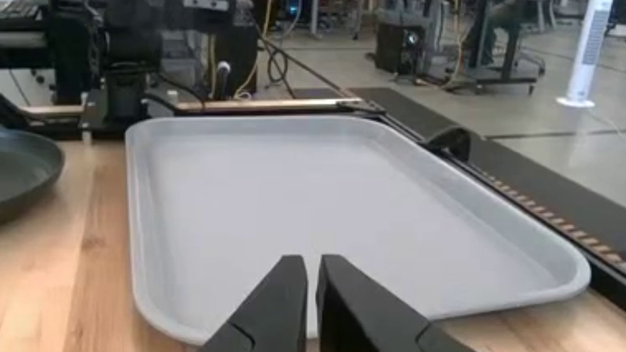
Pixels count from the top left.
The spot at pixel 484,256 and the tray at 339,220 are 5 in apart.
Taking the spot at pixel 164,319 as the reference, the spot at pixel 484,256 is farther away by 5 in.
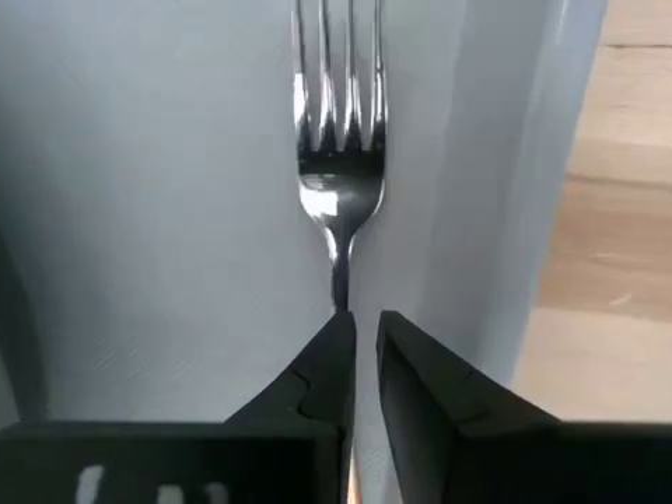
The fork at 340,154 and the spot at pixel 644,413 are 4 in apart.
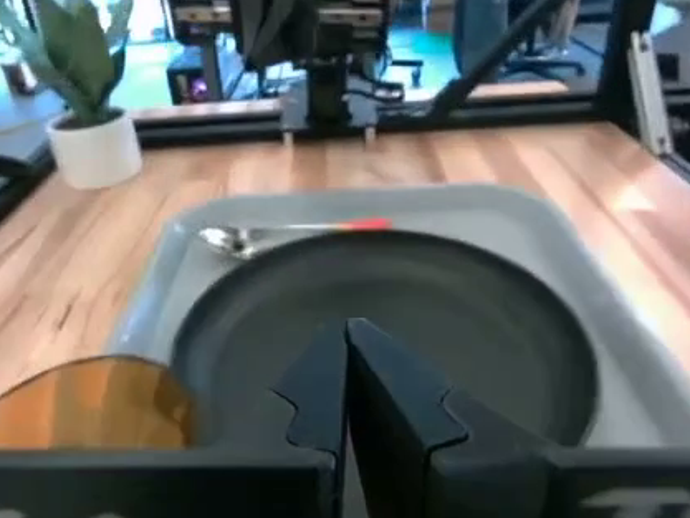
The cup at 71,411 and the spot at pixel 338,115 are 22 in apart.
